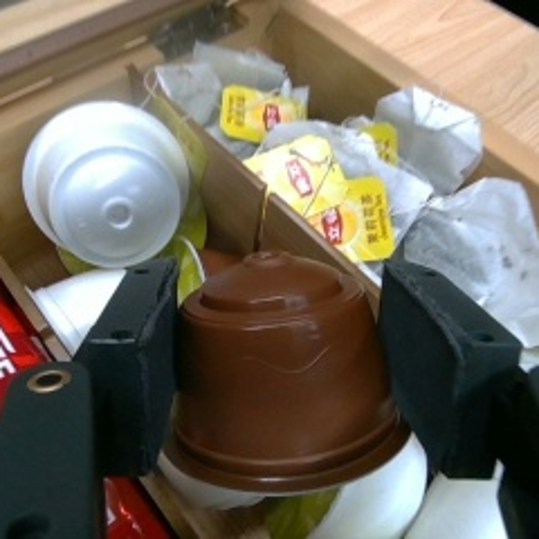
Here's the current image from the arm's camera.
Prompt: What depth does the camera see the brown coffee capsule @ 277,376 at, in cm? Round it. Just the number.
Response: 7

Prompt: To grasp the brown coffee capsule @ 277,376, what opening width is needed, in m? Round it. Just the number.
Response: 0.04

